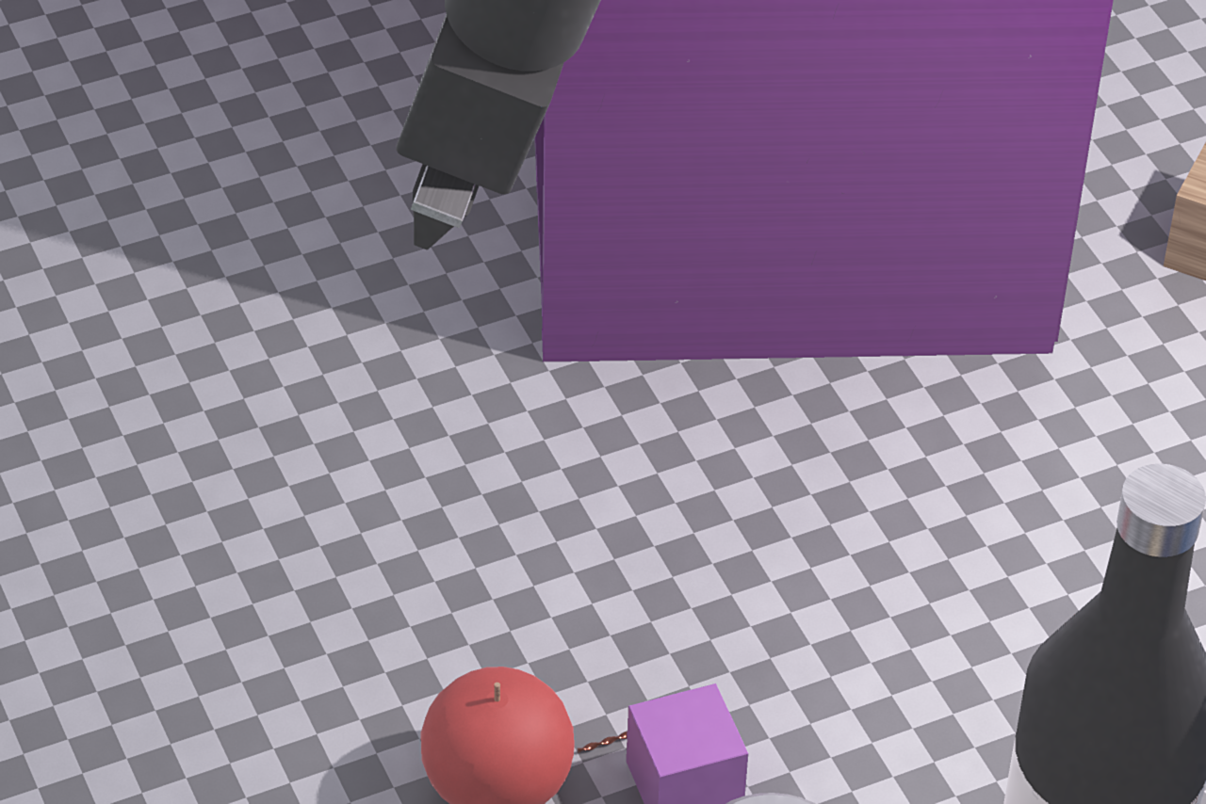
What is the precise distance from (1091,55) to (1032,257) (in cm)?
12.9

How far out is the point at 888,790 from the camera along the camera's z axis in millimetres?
1562

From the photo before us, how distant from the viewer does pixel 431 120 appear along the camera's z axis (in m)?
1.399

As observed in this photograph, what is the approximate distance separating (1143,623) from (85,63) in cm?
78.3

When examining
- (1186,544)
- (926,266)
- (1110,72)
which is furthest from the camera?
(1110,72)

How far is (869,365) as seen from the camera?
1.737m

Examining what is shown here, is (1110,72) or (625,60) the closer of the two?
(625,60)

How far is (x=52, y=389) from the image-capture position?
171.6cm

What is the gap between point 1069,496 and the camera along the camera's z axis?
168.1 cm

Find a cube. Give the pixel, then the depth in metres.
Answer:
(686,749), 1.524 metres

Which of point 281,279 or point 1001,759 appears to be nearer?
point 1001,759

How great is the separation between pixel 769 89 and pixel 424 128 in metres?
0.255

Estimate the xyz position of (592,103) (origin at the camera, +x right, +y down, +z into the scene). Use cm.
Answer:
(-0.5, -13.6, 161.1)

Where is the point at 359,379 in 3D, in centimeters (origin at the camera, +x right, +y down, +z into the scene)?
(-11.8, -1.1, 172.4)

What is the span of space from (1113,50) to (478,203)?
1.177 ft

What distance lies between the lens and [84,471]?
168.0 centimetres

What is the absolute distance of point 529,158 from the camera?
1.833 meters

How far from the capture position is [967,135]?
1.635 meters
